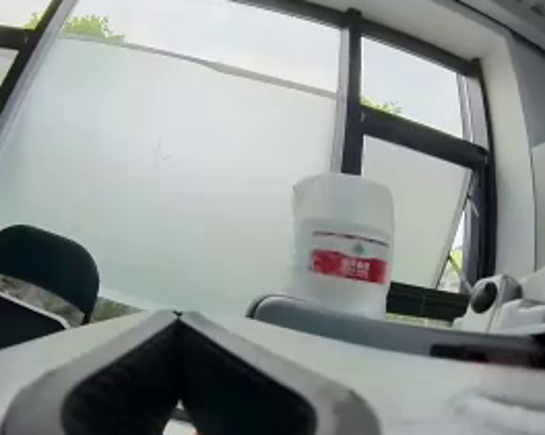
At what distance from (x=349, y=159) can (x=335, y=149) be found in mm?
98

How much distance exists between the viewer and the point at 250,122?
4.569 feet

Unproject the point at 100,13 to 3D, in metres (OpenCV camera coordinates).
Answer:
(-0.884, -1.110, 1.281)

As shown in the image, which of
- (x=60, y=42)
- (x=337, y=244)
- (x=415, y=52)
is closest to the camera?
(x=337, y=244)

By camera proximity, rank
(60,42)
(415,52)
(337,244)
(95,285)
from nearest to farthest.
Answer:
(337,244) → (95,285) → (60,42) → (415,52)

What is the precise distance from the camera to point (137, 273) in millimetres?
1201

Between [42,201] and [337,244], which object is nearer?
[337,244]

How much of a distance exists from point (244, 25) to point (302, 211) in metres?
1.21

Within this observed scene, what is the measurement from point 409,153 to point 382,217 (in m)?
1.01

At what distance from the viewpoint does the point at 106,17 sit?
4.223 feet

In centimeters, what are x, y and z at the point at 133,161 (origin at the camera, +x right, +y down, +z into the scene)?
(-59.2, -23.2, 123.8)

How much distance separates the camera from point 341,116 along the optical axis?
1453 mm

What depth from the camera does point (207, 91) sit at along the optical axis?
4.460 feet

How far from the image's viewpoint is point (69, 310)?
798 mm

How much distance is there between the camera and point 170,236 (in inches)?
49.20

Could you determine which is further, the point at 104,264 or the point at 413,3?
the point at 413,3

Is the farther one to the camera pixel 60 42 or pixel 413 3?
pixel 413 3

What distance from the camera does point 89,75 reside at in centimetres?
122.1

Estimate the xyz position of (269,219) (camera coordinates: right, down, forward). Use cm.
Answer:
(-1.2, 1.0, 136.3)

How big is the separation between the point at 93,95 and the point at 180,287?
971 mm

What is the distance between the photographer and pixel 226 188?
133.0cm

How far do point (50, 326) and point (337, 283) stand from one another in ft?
2.52

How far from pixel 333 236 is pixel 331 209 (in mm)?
64
